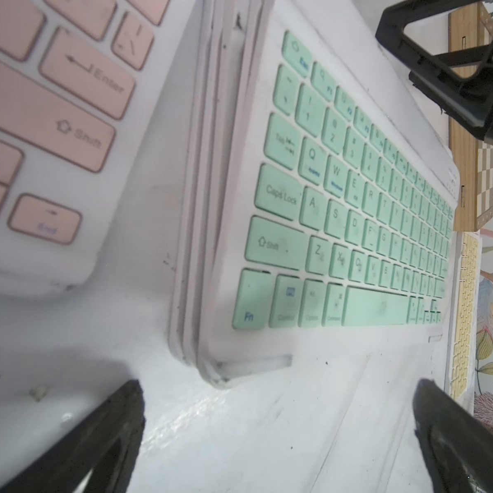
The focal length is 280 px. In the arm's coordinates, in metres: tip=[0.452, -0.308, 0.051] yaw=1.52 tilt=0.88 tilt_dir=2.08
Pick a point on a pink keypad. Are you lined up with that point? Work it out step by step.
Pink keypad: pixel (0, 110)
Where the gripper would land, going straight down: (221, 361)
Gap right in the picture ~ -0.065 m
Gap up in the picture ~ 0.082 m
Picture right, in the arm's axes = (cos(yaw), sin(yaw)) = (cos(1.52), sin(1.52)) = (0.051, 0.999)
Picture up, in the arm's axes = (-sin(yaw), cos(yaw)) = (-0.999, 0.051)
Move = gap right * picture right + gap up * picture up = -0.065 * (0.051, 0.999) + 0.082 * (-0.999, 0.051) = (-0.085, -0.061) m
New position = tip + move = (0.452, -0.308) + (-0.085, -0.061) = (0.367, -0.369) m
Length of the move = sqrt((-0.085)**2 + (-0.061)**2) = 0.105 m
Lined up (within 0.02 m)? 0.105 >= 0.02, so no
